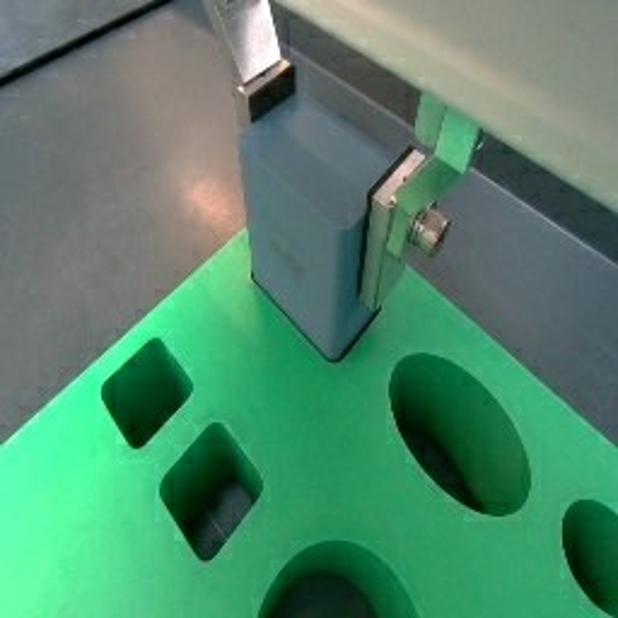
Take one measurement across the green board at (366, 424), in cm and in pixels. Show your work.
Real span ≈ 21.0 cm
Opposite edges: (27, 424), (587, 424)
Span in pixels = 587 - 27 = 560 px
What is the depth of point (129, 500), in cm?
12.5
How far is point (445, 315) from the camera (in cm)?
16.5
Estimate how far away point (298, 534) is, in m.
0.12
